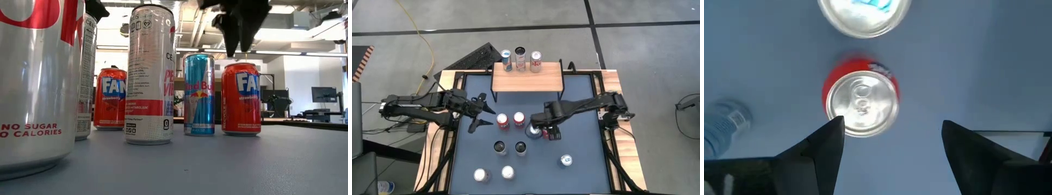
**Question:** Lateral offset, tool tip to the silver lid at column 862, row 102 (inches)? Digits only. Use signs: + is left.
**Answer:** 1.0

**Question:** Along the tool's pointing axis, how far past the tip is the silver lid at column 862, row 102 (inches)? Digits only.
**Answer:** 1.5

